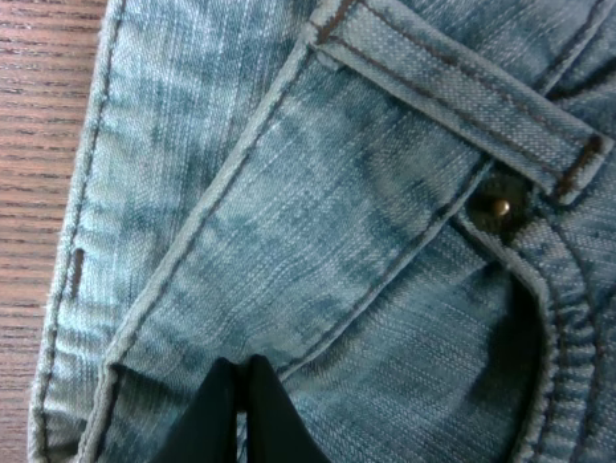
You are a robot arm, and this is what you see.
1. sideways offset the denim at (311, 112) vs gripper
0.012 meters right.
